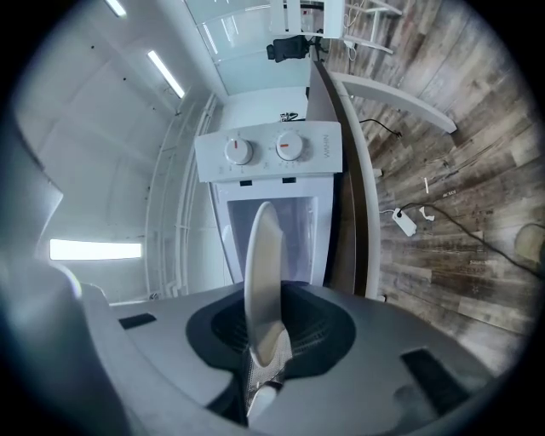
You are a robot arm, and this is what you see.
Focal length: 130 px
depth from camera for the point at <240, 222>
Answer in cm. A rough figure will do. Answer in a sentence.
Looking through the camera, the point at <240, 222> is about 31 centimeters away.
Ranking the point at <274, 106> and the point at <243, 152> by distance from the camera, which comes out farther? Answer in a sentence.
Of the point at <274, 106> and the point at <243, 152>, the one sitting further away is the point at <274, 106>.
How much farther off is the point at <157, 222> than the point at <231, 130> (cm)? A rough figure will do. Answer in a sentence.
The depth offset of the point at <157, 222> relative to the point at <231, 130> is 188 centimeters.
